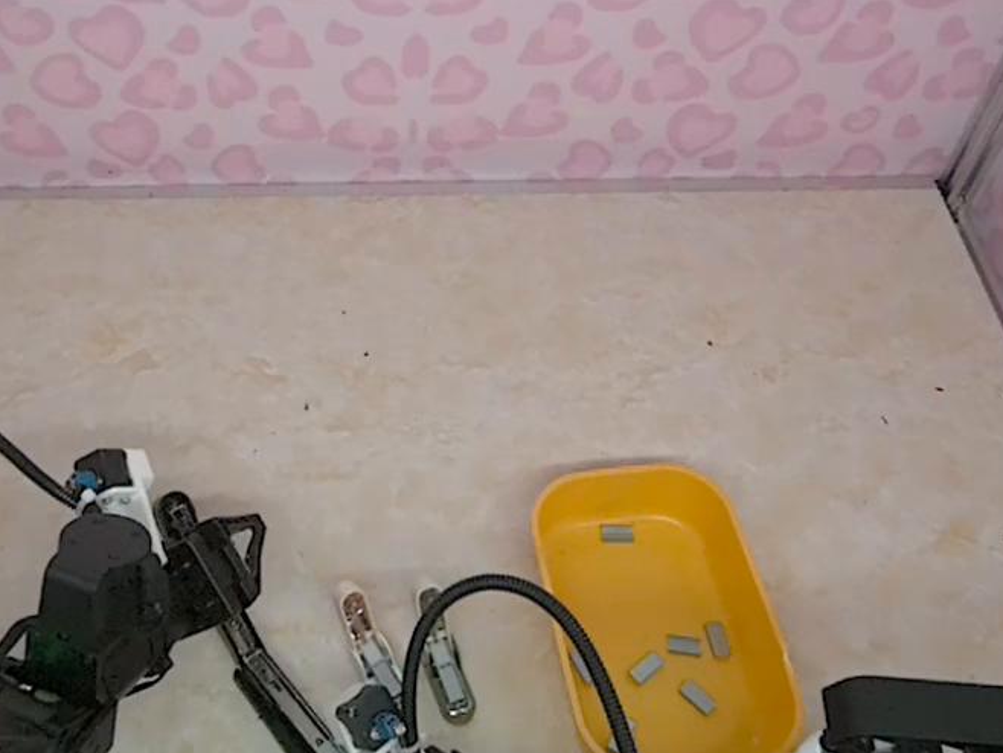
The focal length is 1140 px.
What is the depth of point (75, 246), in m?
1.197
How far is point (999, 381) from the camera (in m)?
1.072
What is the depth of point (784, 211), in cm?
121.9
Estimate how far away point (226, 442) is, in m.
1.038
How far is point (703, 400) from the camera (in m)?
1.066
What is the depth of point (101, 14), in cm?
110.1
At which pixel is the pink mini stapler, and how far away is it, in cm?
(349, 598), 86.9 cm
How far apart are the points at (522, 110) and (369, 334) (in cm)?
29.3
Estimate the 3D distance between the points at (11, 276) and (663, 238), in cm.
68.0
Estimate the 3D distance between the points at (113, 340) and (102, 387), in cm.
5.5
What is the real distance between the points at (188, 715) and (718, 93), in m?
0.793
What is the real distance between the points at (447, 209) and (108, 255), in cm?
36.1
